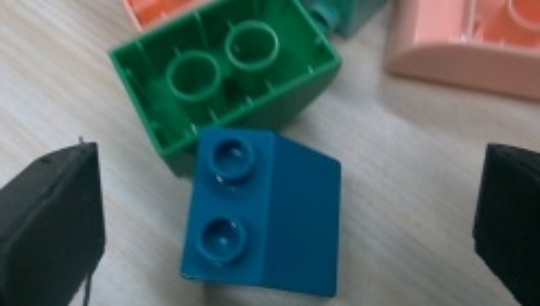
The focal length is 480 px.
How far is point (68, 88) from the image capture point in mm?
139

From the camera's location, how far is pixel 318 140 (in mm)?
131

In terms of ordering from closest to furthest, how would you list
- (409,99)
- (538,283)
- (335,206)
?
(538,283)
(335,206)
(409,99)

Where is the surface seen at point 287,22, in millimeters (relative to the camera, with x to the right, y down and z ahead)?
(4, -33, 119)

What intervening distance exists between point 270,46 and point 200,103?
0.90 inches

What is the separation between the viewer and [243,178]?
0.320ft

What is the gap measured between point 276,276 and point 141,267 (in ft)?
0.142

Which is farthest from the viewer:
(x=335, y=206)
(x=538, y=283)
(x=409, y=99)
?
(x=409, y=99)

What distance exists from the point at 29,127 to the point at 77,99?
0.016m

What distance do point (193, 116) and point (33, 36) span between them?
7.2 centimetres

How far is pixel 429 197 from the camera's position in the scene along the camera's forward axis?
12.5 cm

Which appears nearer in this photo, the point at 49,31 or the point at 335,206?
the point at 335,206

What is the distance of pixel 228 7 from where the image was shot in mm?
118

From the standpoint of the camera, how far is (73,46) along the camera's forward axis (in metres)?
0.144

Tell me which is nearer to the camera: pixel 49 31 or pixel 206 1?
pixel 206 1

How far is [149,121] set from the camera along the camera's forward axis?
0.106 metres

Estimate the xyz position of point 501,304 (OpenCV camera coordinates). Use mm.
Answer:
(55, 36, 116)

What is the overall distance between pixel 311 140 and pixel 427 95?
3.5cm

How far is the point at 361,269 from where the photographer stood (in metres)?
0.119

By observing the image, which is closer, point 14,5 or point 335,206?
point 335,206

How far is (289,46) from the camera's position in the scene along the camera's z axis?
0.118m

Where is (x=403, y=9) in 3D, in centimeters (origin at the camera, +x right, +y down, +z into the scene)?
(3.6, -3.9, 13.0)

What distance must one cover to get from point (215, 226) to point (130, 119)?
0.177 ft
